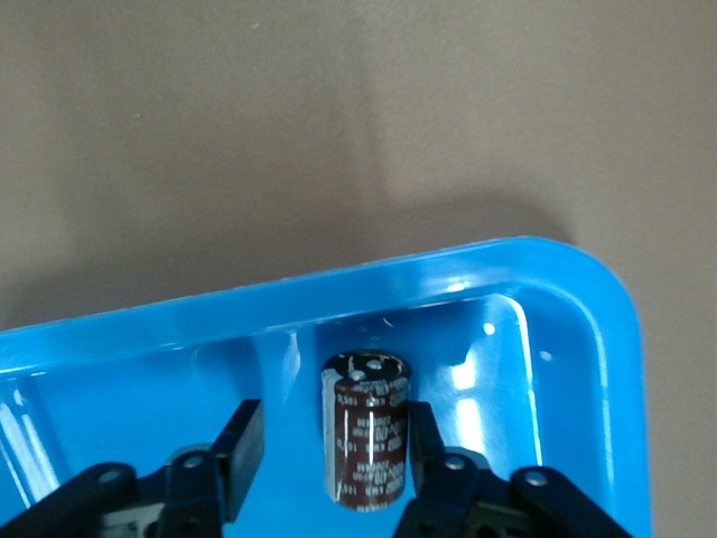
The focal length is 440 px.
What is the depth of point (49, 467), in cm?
17.9
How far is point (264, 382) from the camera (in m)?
0.165
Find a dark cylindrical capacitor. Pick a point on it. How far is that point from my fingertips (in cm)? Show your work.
Where the fingertips would meet: pixel (334, 438), depth ~ 16.4 cm
Dark cylindrical capacitor: pixel (364, 383), depth ~ 13.5 cm
Ahead = object depth - fingertip depth = 13.5 - 16.4 = -2.9 cm
Right of the fingertips ~ 1.1 cm
Down from the fingertips ~ -2.8 cm
Distance = sqrt(ahead**2 + right**2 + down**2) = sqrt((-2.9)**2 + 1.1**2 + (-2.8)**2) = 4.2 cm
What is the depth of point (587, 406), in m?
0.137
